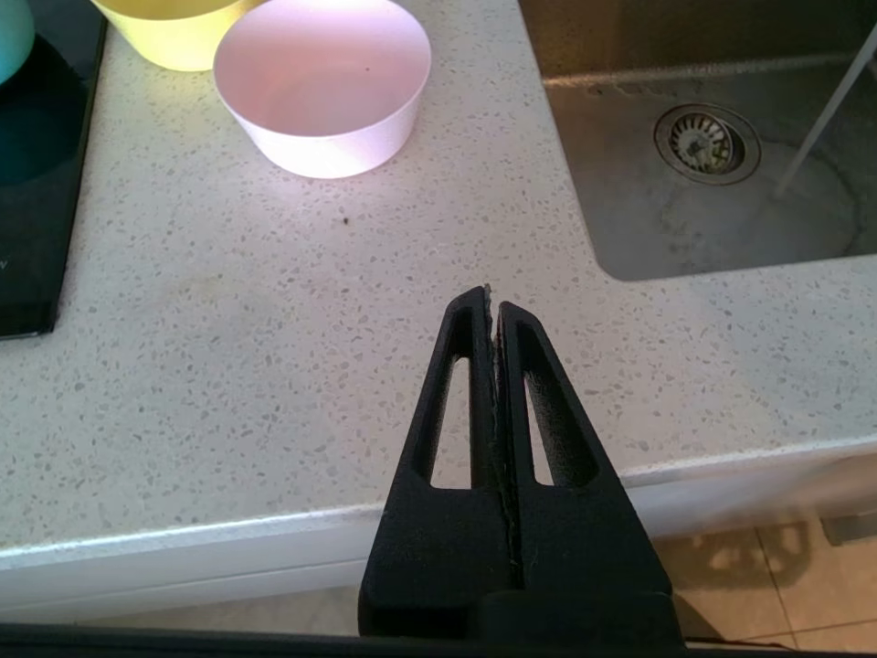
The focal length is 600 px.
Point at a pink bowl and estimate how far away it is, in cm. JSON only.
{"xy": [323, 87], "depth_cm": 37.7}
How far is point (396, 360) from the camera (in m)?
0.295
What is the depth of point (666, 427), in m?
0.279
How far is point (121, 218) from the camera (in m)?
0.334
